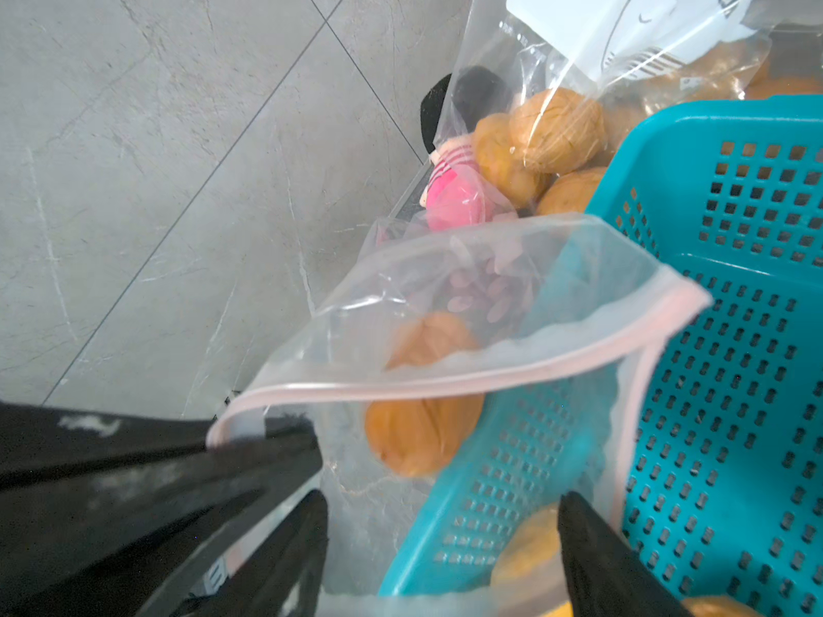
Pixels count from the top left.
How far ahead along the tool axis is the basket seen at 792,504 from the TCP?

The basket seen at 792,504: 6.9 cm.

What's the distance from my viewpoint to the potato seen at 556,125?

Roughly 23.6 cm from the viewpoint.

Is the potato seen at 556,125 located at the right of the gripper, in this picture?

yes

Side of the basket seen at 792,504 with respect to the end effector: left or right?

Hmm, right.

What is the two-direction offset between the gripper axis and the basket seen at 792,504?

It's 19.6 cm right and 9.3 cm down.

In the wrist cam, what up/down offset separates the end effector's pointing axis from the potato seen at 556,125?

Just 8.8 cm up.

